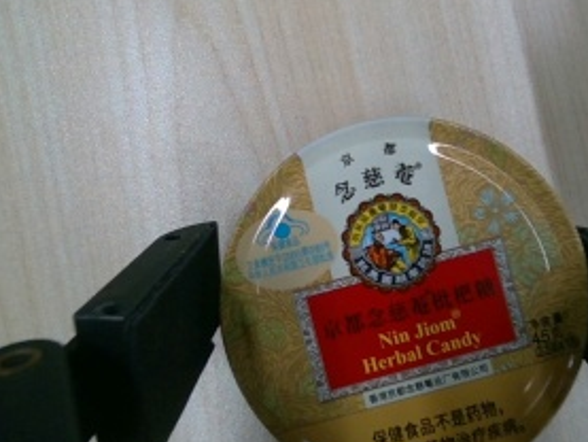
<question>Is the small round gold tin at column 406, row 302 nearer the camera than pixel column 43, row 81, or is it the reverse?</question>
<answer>the small round gold tin at column 406, row 302</answer>
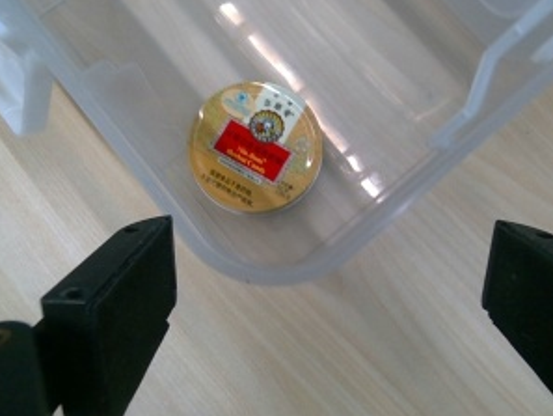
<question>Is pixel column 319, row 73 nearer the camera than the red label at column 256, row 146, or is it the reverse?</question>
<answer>the red label at column 256, row 146</answer>
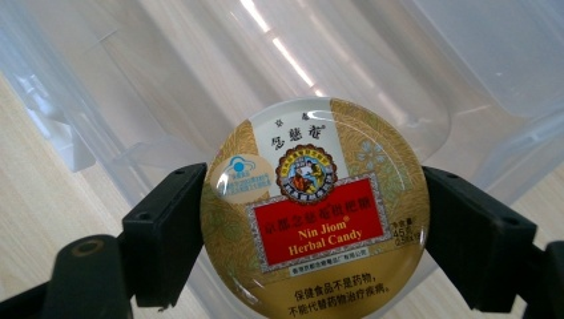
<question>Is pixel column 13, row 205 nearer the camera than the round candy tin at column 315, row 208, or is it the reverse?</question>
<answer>the round candy tin at column 315, row 208</answer>
